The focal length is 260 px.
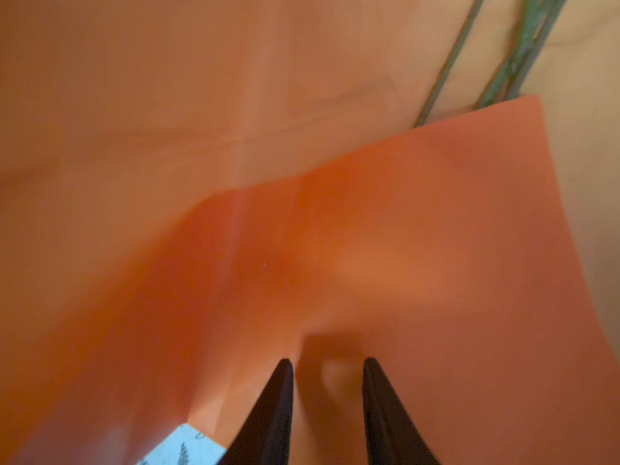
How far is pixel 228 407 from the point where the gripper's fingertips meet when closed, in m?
0.04

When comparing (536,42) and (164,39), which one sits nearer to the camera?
(536,42)

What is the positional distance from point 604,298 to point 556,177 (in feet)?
0.16

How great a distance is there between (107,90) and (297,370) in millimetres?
153

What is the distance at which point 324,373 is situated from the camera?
0.340 ft

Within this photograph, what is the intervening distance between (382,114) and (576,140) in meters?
0.08

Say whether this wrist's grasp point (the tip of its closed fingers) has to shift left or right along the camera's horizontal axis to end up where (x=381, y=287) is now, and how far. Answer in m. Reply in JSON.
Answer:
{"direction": "right", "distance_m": 0.023}

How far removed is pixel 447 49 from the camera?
112mm

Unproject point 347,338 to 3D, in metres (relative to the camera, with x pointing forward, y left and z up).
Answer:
(0.104, -0.015, -0.040)

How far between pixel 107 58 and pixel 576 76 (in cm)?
21.9

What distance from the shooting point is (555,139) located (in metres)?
0.10

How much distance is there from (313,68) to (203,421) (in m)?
0.15

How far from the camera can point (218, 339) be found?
11.2 cm

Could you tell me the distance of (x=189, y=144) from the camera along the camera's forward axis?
0.13 metres

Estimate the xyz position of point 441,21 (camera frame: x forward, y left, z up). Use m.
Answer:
(0.113, -0.061, 0.091)

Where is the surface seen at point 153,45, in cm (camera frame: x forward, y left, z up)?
(13.3, 7.7, 8.7)

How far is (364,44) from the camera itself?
0.12 metres

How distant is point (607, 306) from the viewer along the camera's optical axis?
0.10 metres

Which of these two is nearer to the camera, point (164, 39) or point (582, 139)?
point (582, 139)

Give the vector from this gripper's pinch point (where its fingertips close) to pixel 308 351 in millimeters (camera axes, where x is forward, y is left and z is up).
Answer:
(11, 6, 4)

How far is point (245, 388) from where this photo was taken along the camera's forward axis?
4.30 inches

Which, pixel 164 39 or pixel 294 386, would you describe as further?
pixel 164 39

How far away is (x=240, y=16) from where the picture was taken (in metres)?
0.13

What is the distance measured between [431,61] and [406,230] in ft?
0.24

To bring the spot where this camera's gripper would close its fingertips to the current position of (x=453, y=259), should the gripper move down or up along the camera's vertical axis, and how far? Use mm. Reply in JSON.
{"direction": "up", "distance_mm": 38}
